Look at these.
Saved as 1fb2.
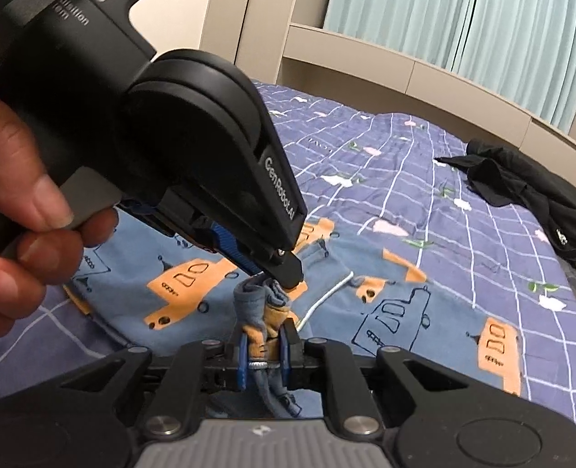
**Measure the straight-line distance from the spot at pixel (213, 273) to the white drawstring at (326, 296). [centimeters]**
8.1

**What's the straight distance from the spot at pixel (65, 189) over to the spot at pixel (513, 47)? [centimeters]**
235.7

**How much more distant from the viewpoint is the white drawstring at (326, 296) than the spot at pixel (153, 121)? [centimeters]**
12.7

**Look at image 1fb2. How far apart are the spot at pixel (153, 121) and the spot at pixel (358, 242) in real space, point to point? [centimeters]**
23.1

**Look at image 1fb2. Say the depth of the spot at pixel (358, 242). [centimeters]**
29.0

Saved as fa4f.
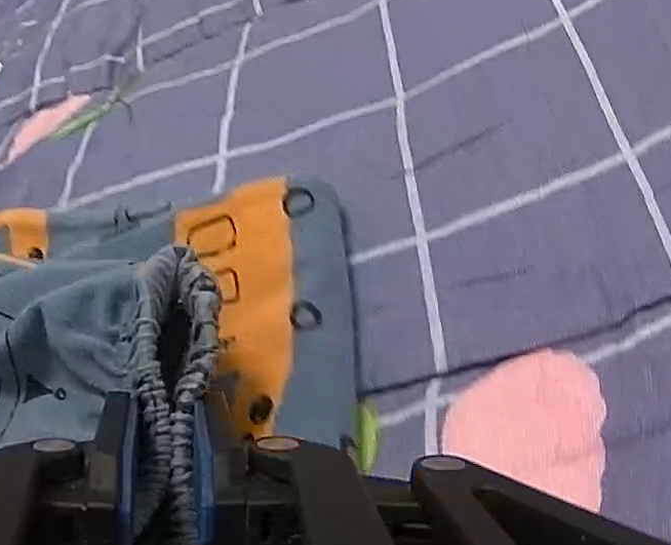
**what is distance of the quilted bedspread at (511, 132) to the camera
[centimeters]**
23.6

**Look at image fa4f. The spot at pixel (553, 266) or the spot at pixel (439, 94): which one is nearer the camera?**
spot at pixel (553, 266)

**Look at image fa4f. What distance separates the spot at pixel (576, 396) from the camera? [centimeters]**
17.5

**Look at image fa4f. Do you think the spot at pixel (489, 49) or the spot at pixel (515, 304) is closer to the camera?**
spot at pixel (515, 304)

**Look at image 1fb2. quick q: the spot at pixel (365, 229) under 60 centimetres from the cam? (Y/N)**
Y

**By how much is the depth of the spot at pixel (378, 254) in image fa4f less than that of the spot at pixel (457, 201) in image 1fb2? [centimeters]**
33.5

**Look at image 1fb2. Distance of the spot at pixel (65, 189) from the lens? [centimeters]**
9.2

